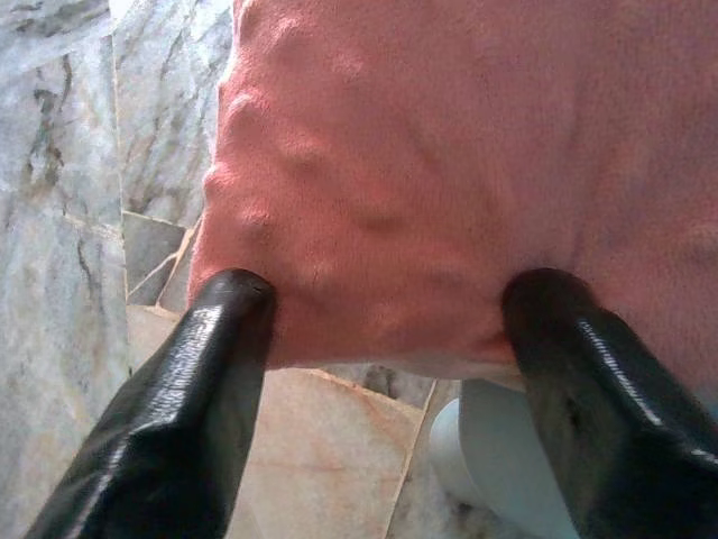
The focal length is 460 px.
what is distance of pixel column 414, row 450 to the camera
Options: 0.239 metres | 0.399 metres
0.399 metres

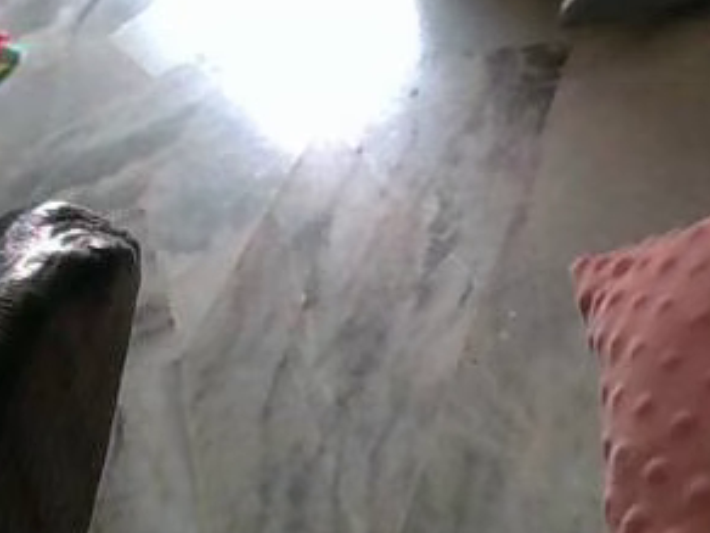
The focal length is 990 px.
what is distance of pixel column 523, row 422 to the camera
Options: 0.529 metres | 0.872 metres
0.872 metres

